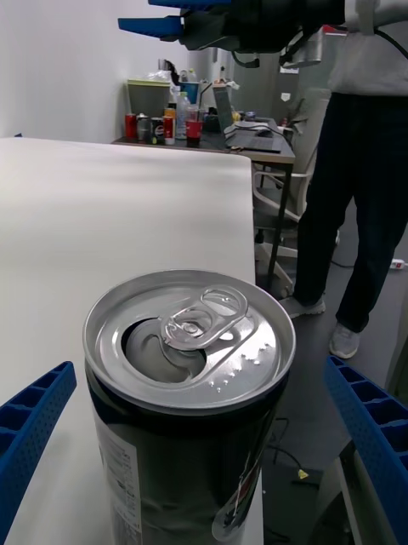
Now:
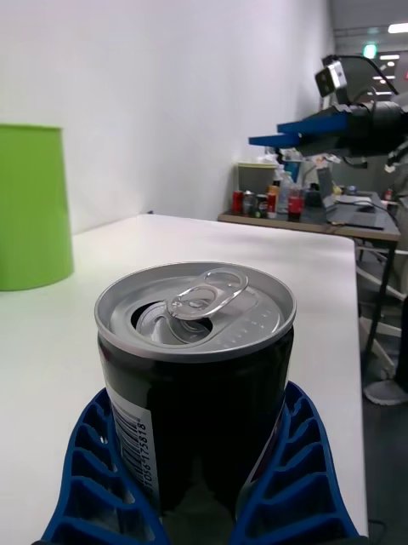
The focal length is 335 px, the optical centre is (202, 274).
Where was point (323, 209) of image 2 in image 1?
[222, 134]
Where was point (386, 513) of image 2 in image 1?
[289, 409]
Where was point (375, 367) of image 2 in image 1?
[277, 287]
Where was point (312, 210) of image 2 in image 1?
[211, 136]
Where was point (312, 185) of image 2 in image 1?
[210, 109]
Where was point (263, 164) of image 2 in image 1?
[156, 82]
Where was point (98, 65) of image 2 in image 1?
out of view
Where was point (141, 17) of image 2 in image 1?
out of view
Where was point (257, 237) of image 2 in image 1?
[148, 158]
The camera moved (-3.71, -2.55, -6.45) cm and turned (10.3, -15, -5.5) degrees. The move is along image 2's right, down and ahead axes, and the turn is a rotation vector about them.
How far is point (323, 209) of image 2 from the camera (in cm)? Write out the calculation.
Match in image 1: (222, 134)
Lens distortion: small
With the camera's turn undone = (222, 134) rotated by (-10.3, 15, 5.5) degrees = (321, 202)
Disparity in y = 202 - 209 = -7 px, too small to triangulate
Estimated depth: about 183.5 cm
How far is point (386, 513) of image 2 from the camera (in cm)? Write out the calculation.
Match in image 1: (289, 409)
Lens distortion: small
With the camera's turn undone = (289, 409) rotated by (-10.3, 15, 5.5) degrees = (387, 521)
Disparity in y = 521 - 513 = 8 px, too small to triangulate
Estimated depth: about 107.2 cm
